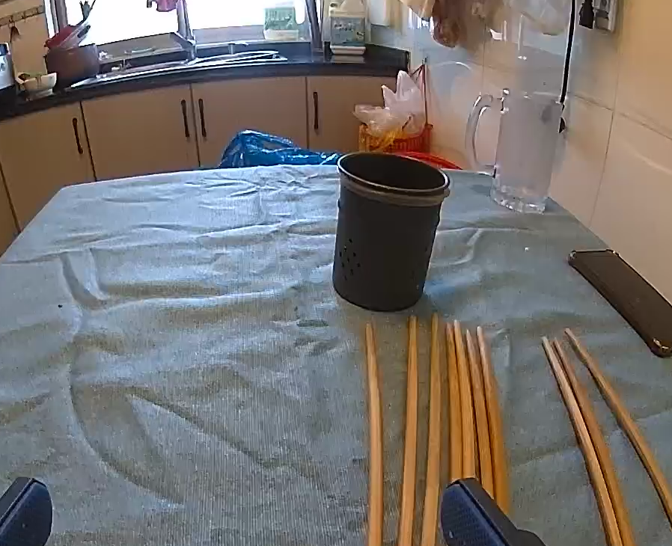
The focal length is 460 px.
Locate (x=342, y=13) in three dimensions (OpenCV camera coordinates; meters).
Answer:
(0.074, -1.066, 1.672)

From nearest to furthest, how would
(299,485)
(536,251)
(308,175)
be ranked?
1. (299,485)
2. (536,251)
3. (308,175)

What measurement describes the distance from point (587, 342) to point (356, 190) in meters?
0.23

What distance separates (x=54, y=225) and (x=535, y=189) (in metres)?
0.60

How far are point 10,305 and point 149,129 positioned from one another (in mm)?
1209

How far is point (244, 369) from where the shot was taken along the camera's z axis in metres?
0.28

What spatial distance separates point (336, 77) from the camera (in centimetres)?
142.8

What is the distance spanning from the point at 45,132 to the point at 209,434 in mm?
1491

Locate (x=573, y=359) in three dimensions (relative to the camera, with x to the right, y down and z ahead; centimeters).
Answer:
(18.7, 5.8, 32.0)

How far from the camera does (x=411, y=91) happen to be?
4.077 ft

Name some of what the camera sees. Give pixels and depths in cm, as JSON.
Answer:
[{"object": "dark holder", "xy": [391, 239], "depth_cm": 31.9}]

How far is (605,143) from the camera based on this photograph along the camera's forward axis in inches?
25.26

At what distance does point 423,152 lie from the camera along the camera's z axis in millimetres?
1366

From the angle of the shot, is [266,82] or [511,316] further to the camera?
[266,82]

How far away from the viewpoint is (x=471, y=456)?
22.9cm

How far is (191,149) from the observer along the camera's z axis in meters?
1.44

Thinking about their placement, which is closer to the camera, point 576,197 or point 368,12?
point 576,197

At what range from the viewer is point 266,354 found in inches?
11.67
